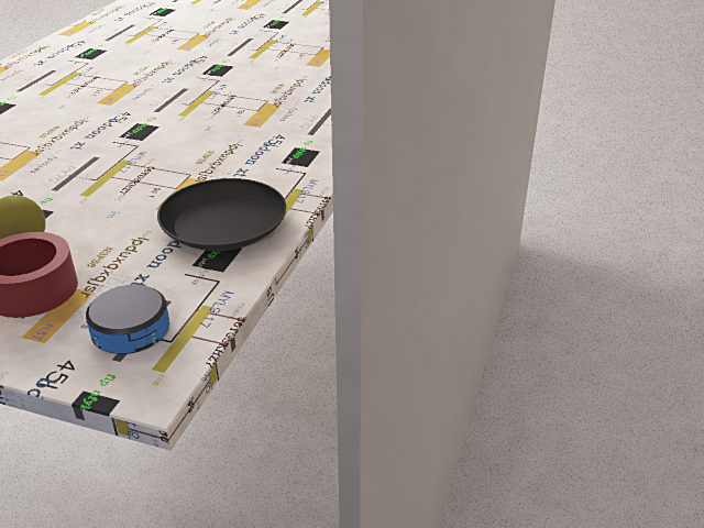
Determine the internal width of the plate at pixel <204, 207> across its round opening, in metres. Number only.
0.163
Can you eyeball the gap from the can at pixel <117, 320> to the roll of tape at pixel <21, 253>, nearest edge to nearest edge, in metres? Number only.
0.060
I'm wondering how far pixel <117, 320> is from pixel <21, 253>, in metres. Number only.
0.201
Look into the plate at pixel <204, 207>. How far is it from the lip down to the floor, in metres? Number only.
0.020
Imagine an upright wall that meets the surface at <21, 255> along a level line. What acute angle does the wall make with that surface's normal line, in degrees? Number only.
90
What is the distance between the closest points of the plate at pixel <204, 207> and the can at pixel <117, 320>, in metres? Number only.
0.104
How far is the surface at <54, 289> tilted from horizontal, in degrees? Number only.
90
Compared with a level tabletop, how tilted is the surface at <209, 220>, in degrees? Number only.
0
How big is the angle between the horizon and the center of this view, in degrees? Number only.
35
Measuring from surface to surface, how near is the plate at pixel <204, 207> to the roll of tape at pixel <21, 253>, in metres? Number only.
0.116
